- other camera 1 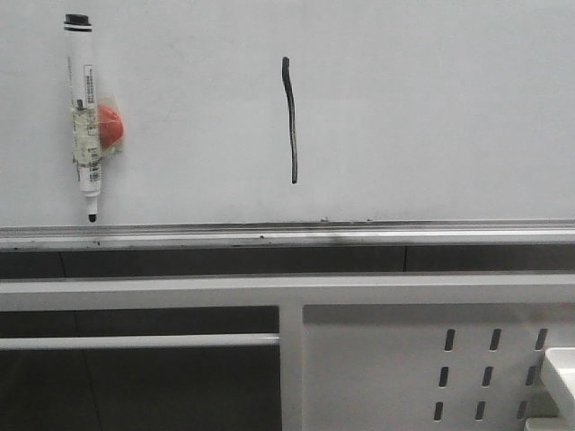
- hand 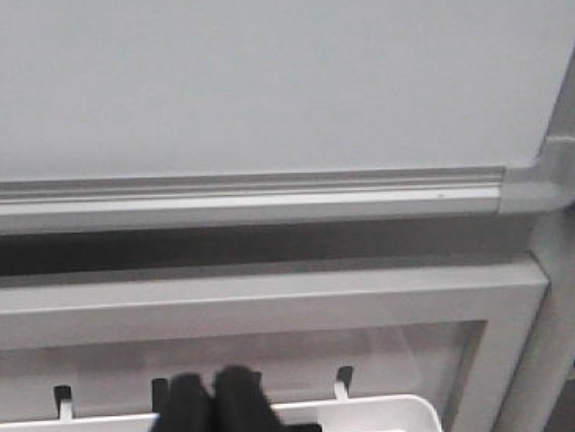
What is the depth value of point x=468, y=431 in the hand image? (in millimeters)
401 millimeters.
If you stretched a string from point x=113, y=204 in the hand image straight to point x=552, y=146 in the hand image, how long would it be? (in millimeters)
160 millimeters.
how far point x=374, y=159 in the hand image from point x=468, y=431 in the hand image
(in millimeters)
176 millimeters.
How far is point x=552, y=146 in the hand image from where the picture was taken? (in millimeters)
288 millimeters.
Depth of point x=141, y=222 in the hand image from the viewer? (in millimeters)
280 millimeters.
